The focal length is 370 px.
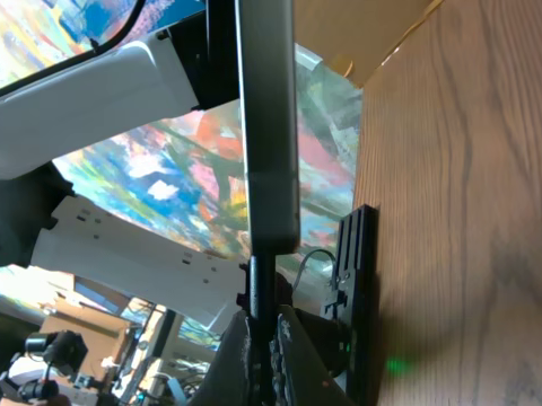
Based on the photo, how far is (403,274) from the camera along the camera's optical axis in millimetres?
424

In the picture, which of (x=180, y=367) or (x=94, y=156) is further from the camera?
(x=180, y=367)

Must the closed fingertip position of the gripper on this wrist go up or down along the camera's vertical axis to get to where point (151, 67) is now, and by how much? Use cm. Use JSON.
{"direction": "up", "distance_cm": 12.4}

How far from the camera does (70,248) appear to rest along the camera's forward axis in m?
0.308

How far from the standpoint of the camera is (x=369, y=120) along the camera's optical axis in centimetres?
67.3

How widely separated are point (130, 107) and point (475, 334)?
0.329 m

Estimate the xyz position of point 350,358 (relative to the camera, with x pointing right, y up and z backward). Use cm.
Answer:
(8.7, -17.1, -40.7)

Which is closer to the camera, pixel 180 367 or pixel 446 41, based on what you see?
pixel 446 41

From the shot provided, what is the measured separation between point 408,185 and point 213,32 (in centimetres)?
35.2

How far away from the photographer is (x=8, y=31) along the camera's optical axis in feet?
2.784

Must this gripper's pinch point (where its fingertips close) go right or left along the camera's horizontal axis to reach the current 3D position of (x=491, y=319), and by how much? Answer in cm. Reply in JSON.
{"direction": "right", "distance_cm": 18.6}

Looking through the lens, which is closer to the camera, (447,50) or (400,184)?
(400,184)

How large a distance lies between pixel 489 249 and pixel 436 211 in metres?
0.089

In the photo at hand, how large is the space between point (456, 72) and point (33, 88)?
19.23 inches

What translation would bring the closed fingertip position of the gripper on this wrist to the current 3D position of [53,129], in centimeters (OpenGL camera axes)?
(-15.2, 8.8, -16.1)

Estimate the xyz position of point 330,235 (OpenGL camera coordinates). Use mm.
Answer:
(206, -113, -1302)

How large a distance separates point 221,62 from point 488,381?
12.11 inches

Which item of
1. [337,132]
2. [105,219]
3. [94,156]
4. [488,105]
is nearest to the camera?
[105,219]

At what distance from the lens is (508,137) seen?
37.1 cm

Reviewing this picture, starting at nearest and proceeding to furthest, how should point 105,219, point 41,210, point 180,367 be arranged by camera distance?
point 41,210 < point 105,219 < point 180,367

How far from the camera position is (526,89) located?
37.6cm

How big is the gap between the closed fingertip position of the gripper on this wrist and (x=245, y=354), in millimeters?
23

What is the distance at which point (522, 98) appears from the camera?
37.6 cm

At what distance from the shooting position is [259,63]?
0.066m

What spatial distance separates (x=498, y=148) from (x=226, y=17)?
307 millimetres

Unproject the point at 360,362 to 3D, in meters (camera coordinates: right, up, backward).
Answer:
(0.097, -0.174, -0.404)

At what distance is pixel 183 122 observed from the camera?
1032 mm
